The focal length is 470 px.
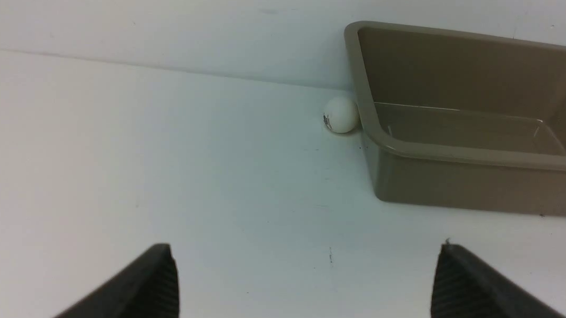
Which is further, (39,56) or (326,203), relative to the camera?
(39,56)

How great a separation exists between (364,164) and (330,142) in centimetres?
4.6

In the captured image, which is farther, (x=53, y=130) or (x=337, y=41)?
(x=337, y=41)

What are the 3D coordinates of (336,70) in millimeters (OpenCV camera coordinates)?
(66, -110, 583)

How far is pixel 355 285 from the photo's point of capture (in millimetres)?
379

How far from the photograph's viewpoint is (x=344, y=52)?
566 millimetres

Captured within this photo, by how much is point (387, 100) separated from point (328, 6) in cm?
13.5

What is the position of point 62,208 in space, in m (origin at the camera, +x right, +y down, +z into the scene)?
(-0.182, 0.041, 0.401)

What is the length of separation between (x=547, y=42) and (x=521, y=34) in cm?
3.7

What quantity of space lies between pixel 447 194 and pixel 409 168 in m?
0.062

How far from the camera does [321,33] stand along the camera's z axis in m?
0.550

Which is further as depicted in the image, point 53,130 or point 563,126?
point 563,126

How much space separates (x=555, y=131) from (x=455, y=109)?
0.125 metres

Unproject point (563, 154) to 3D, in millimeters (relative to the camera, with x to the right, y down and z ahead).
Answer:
(331, -6, 554)

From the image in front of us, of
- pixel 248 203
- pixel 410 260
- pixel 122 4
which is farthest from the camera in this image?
pixel 122 4

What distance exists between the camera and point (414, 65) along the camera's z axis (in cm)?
55.4

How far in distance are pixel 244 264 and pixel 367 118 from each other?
0.158m

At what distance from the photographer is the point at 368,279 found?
385 mm

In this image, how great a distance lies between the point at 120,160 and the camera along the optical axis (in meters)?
0.453

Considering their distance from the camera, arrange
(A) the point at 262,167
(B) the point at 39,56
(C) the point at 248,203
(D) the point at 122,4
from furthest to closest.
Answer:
(B) the point at 39,56, (D) the point at 122,4, (A) the point at 262,167, (C) the point at 248,203

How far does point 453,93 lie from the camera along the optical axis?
1.892 ft

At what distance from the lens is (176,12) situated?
534 mm

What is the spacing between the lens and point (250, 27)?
0.545 meters
